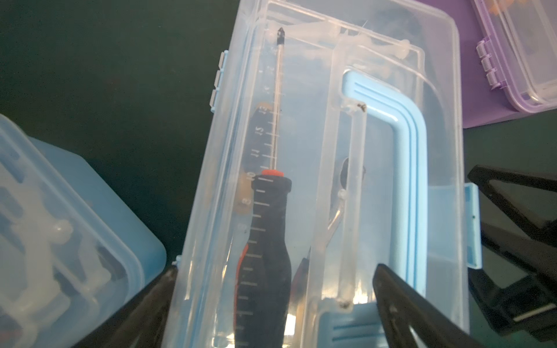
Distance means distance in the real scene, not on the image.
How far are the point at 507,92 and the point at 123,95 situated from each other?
41.6 centimetres

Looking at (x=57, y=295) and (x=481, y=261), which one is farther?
(x=481, y=261)

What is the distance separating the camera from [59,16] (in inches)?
7.83

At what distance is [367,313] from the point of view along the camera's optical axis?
9.9cm

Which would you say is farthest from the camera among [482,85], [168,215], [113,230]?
[482,85]

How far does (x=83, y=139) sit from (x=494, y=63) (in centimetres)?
44.1

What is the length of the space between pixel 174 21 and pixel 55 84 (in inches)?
5.15

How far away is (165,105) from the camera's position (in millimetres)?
203

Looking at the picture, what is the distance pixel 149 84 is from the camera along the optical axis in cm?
20.3

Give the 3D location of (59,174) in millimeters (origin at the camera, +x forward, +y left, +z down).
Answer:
(121, 135, 2)

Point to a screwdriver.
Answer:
(270, 235)

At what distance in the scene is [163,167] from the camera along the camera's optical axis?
0.634 ft

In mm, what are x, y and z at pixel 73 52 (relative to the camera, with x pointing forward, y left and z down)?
(196, 204, -111)

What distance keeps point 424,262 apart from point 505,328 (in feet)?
0.301

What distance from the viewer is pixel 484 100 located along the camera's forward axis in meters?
0.236

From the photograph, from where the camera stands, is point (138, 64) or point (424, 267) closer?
point (424, 267)

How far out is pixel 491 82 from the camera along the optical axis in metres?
0.226

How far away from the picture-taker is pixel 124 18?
0.209 m
